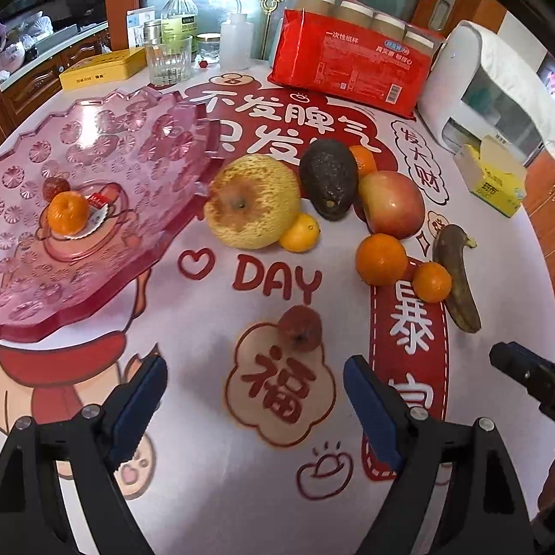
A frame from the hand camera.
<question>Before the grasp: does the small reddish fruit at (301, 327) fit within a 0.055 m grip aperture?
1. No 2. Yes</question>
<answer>2</answer>
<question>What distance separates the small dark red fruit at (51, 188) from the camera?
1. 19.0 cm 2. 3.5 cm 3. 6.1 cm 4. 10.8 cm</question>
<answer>1</answer>
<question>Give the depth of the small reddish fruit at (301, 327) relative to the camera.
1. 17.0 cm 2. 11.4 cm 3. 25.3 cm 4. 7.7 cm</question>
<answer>1</answer>
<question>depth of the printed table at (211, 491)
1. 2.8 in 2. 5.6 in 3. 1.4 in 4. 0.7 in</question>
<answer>2</answer>
